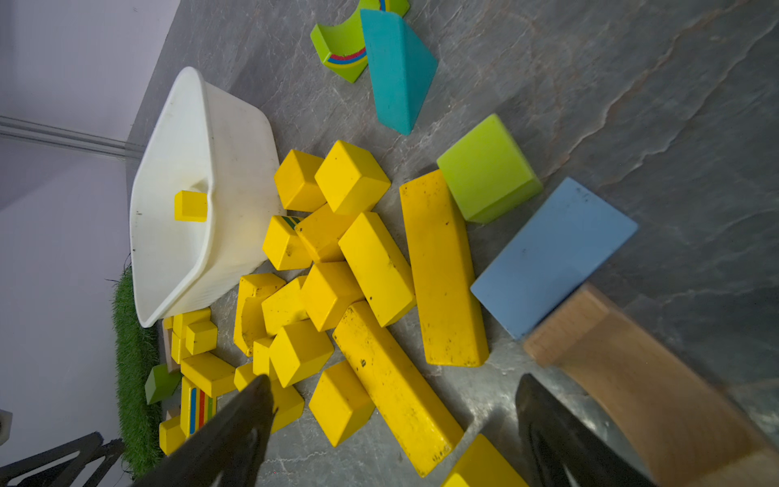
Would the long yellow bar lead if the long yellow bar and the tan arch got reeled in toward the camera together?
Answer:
No
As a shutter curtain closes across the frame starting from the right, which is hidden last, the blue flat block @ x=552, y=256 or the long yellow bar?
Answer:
The long yellow bar
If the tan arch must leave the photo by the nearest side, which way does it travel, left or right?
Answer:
Right
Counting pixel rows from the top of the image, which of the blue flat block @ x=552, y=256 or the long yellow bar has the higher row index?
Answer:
The long yellow bar
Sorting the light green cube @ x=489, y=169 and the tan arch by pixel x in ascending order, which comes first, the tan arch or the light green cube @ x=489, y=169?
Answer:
The light green cube
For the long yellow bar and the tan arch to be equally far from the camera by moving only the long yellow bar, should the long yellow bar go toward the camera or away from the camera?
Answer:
Toward the camera
